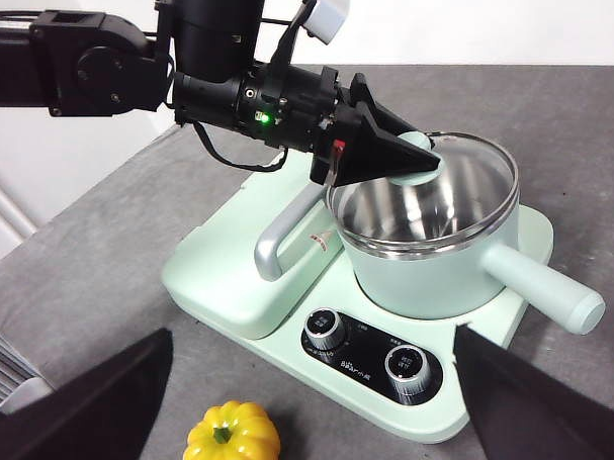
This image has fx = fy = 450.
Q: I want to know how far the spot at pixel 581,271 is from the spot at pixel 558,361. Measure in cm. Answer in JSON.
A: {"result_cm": 10.3}
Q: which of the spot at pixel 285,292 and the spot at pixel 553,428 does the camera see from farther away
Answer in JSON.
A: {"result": "spot at pixel 285,292"}
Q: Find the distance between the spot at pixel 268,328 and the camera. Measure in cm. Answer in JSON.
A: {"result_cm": 43.2}
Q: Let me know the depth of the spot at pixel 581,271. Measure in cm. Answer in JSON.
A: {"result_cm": 44.1}
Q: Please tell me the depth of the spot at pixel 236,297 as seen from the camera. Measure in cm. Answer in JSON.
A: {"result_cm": 44.2}
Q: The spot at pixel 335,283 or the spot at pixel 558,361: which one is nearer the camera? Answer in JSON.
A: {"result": "spot at pixel 558,361"}
